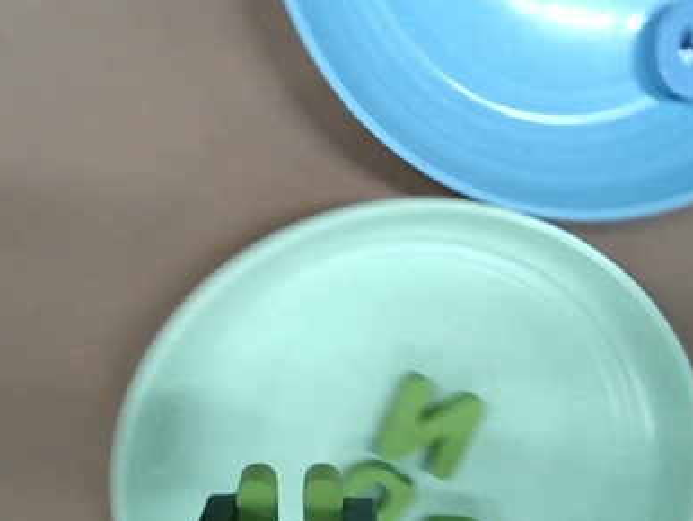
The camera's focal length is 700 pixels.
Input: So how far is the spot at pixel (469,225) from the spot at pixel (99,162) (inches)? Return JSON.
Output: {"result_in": 4.8}
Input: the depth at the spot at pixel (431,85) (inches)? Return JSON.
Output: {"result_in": 8.7}
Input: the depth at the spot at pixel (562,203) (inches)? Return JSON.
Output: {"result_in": 8.5}
